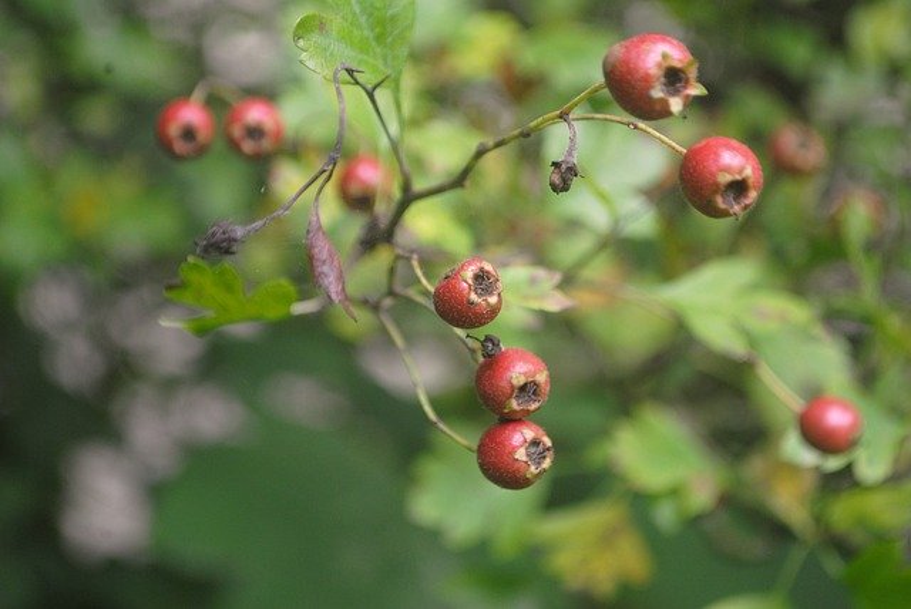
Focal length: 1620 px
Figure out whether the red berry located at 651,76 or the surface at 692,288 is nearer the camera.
Going with the red berry located at 651,76.
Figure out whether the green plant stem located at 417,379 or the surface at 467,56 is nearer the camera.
Going with the green plant stem located at 417,379.
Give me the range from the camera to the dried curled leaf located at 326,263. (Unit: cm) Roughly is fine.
Estimated at 20 cm.
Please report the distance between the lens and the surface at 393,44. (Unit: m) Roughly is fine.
The camera is 0.20 m from the surface at 393,44.
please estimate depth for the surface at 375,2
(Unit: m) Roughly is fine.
The depth is 0.20 m.
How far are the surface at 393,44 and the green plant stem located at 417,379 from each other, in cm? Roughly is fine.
I'd say 4 cm.
